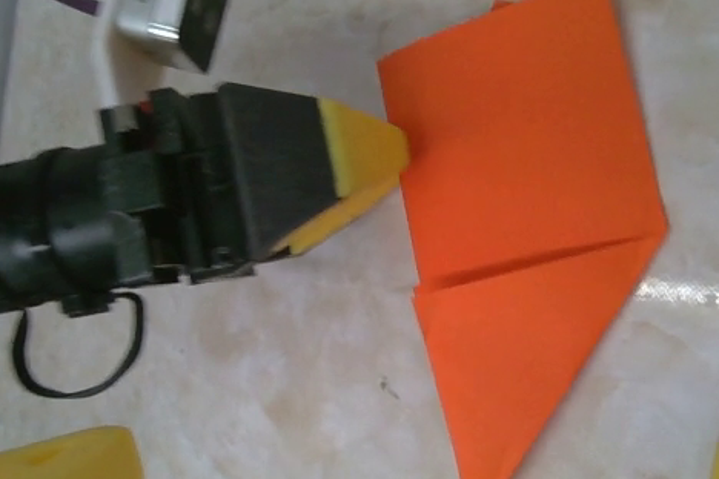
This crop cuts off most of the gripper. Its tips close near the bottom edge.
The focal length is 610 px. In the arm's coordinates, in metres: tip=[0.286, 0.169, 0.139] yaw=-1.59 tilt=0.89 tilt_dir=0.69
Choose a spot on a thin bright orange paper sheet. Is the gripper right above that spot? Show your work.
Thin bright orange paper sheet: pixel (532, 191)
Spot straight below the gripper: (678, 393)
Error right in the image ≈ -0.047 m
Error up in the image ≈ 0.073 m
Image right, in the arm's axes = (cos(yaw), sin(yaw)) = (cos(-1.59), sin(-1.59)) = (-0.019, -1.000)
Image up, in the arm's axes = (-sin(yaw), cos(yaw)) = (1.000, -0.019)
Move = error right × image right + error up × image up = -0.047 × (-0.019, -1.000) + 0.073 × (1.000, -0.019) = (0.074, 0.046) m
Target = tip + move = (0.286, 0.169) + (0.074, 0.046) = (0.360, 0.215) m
Distance to move = √(0.074² + 0.046²) = 0.087 m
Lined up (within 0.02 m)? 0.087 ≥ 0.02, so no
